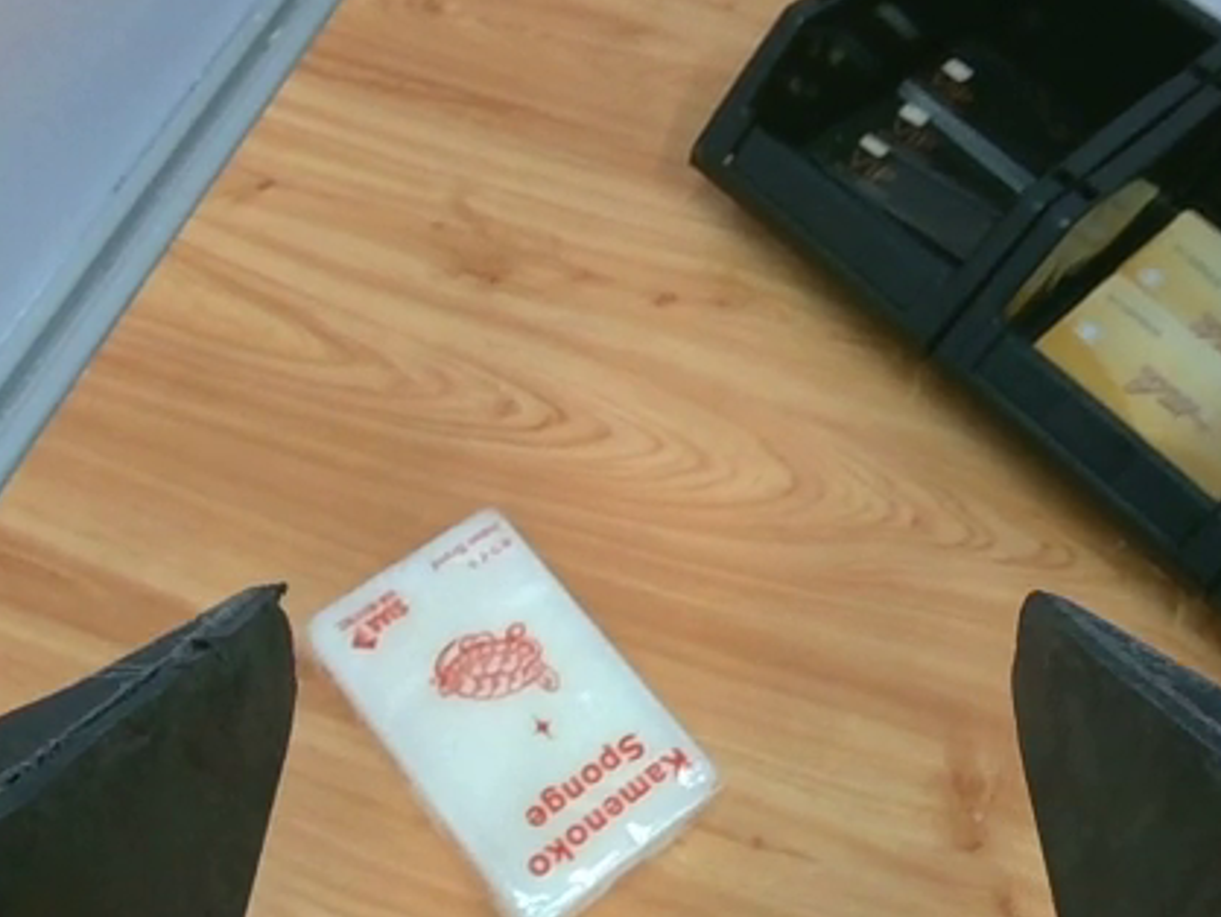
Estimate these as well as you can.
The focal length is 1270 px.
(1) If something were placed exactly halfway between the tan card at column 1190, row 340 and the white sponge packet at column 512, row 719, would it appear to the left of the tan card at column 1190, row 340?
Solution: Yes
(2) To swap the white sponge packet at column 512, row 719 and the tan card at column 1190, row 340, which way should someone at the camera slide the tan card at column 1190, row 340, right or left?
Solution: Left
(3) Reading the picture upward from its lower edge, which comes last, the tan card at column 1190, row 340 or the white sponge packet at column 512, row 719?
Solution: The tan card
